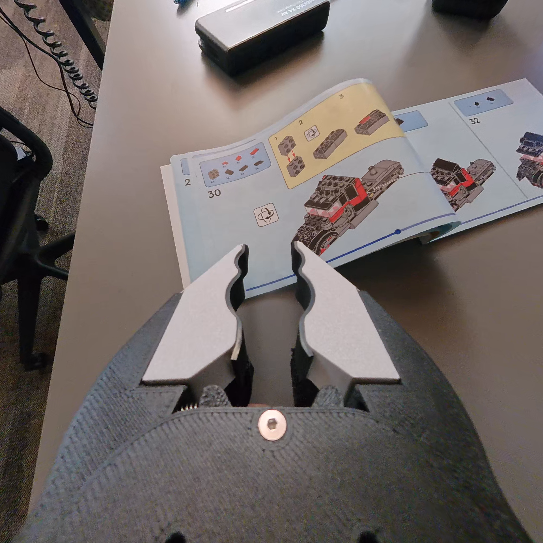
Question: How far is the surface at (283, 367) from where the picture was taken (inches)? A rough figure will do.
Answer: 6

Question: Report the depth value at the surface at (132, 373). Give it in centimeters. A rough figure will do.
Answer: 6

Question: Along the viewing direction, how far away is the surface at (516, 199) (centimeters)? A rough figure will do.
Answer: 18

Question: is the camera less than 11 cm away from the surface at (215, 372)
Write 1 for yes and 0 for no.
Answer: 1

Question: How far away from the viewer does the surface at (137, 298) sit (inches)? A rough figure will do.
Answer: 6

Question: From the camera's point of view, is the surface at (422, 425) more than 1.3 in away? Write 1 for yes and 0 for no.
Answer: 1

